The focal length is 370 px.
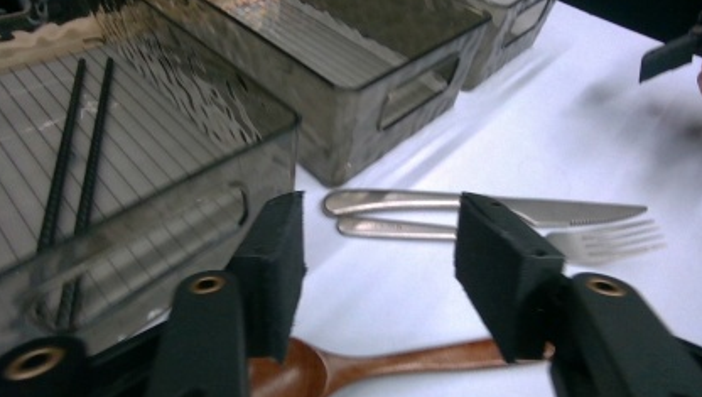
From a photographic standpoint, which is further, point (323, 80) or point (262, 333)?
point (323, 80)

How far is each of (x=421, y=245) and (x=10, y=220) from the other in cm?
22.8

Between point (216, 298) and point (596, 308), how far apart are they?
6.5 cm

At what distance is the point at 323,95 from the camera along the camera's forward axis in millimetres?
189

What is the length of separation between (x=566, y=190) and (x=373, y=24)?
0.711 ft

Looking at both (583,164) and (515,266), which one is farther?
(583,164)

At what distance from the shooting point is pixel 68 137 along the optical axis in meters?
0.234

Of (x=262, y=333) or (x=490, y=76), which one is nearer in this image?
(x=262, y=333)

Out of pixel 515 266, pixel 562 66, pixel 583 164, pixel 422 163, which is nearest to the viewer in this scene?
pixel 515 266

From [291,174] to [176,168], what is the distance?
0.095 metres

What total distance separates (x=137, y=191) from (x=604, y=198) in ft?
1.039

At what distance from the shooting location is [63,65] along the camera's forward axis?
280 mm

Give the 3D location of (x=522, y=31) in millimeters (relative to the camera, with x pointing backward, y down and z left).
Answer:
(-344, -158, -161)

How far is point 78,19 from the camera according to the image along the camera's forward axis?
290mm

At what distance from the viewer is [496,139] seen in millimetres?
293

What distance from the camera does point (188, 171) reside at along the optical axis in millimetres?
230

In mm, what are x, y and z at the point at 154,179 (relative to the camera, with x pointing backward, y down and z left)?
(-223, -11, 121)

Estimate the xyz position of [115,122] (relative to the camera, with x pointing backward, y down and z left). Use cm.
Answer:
(-24.9, -5.2, 16.2)

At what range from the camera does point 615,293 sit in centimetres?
6.5

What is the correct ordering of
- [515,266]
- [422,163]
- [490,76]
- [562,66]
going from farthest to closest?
[562,66]
[490,76]
[422,163]
[515,266]

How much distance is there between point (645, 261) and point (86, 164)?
0.359 meters

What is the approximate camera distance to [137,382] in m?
0.061

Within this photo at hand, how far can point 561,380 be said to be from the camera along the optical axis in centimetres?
6.7
